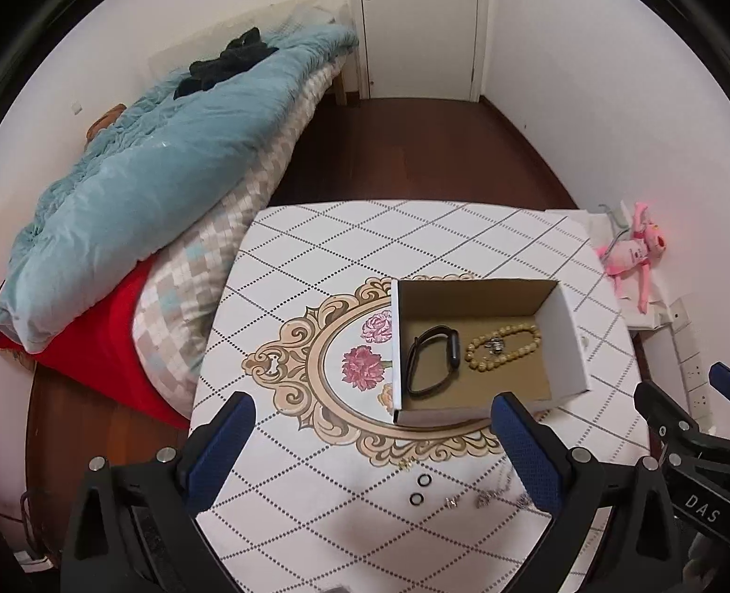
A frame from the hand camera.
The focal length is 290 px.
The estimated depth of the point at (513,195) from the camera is 111.5 cm.
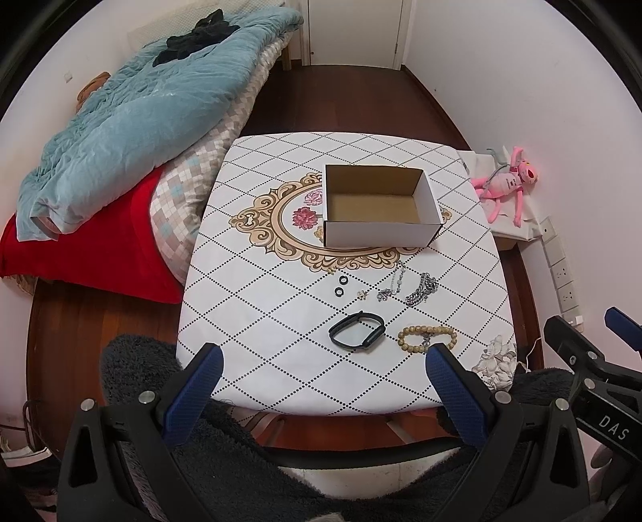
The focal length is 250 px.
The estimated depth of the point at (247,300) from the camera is 35.5 cm.
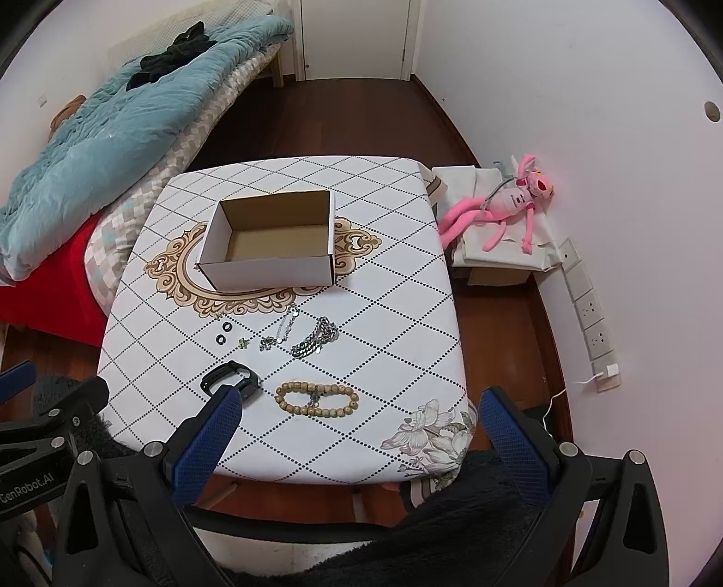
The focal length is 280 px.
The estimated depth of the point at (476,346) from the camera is 81.3 cm.
